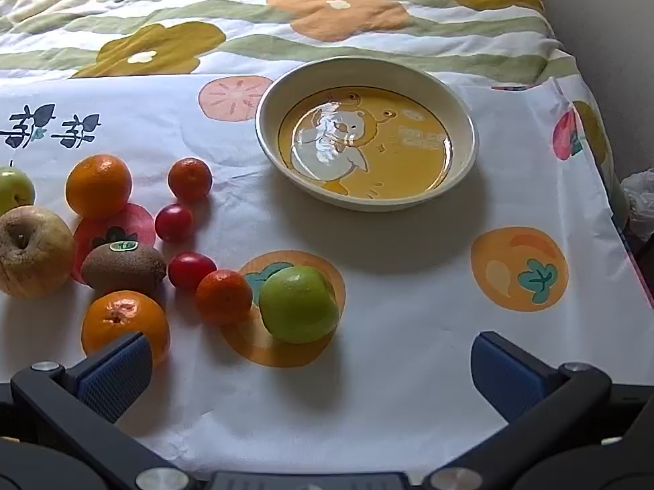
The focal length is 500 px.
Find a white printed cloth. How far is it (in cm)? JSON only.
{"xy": [400, 375], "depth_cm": 33.1}
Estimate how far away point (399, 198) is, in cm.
38.0
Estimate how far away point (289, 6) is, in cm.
95.4
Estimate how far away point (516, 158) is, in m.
0.460
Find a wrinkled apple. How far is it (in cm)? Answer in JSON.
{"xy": [29, 251], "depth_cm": 32.0}
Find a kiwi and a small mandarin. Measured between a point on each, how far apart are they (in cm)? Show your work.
Kiwi: pixel (122, 267), depth ~ 33.6 cm
Small mandarin: pixel (223, 296), depth ~ 33.5 cm
Offset across the image ~ 7.5 cm
Depth offset = 33.6 - 33.5 = 0.1 cm
Distance = sqrt(offset across the image**2 + depth offset**2) = sqrt(7.5**2 + 0.1**2) = 7.5 cm
